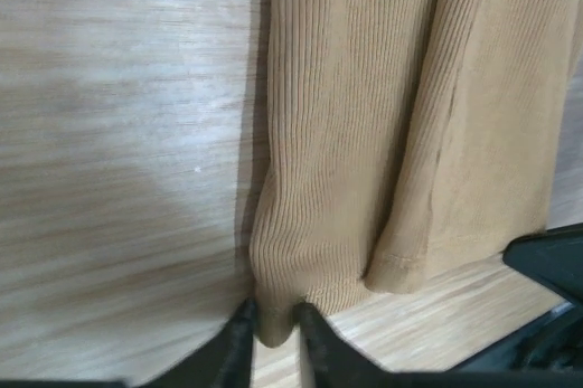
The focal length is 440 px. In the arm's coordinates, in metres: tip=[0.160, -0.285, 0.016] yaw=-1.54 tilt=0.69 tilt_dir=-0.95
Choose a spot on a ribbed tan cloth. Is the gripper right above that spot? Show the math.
Ribbed tan cloth: pixel (416, 96)
Where the gripper would land: (277, 310)
Error right in the image ~ 0.057 m
Error up in the image ~ 0.064 m
Image right, in the arm's axes = (cos(yaw), sin(yaw)) = (cos(-1.54), sin(-1.54)) = (0.031, -1.000)
Image up, in the arm's axes = (-sin(yaw), cos(yaw)) = (1.000, 0.031)
Move = error right * image right + error up * image up = 0.057 * (0.031, -1.000) + 0.064 * (1.000, 0.031) = (0.066, -0.055) m
New position = tip + move = (0.160, -0.285) + (0.066, -0.055) = (0.226, -0.340) m
Distance to move = sqrt(0.066**2 + (-0.055)**2) = 0.086 m
Lined up (within 0.02 m)? 0.086 >= 0.02, so no
